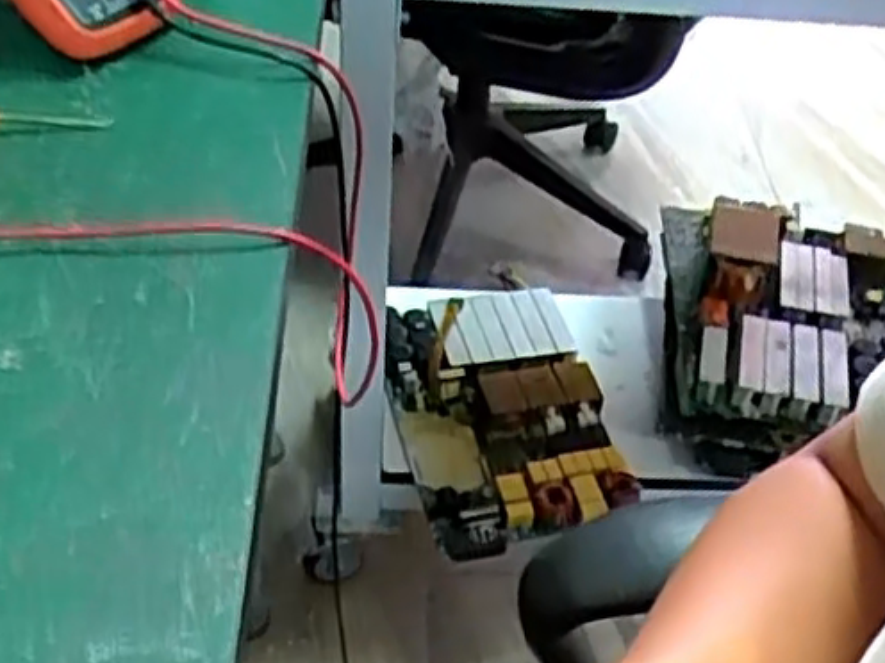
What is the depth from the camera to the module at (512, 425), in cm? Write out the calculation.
Opposite edges: (456, 297), (547, 536)
Real span across the line of sight ≈ 27.3 cm
Span in pixels = √((547 - 456)² + (536 - 297)²) = 256 px
Focal length ≈ 1120 px
Distance = focal length · real span / span in pixels = 1120 · 27.3 / 256 = 119.4 cm
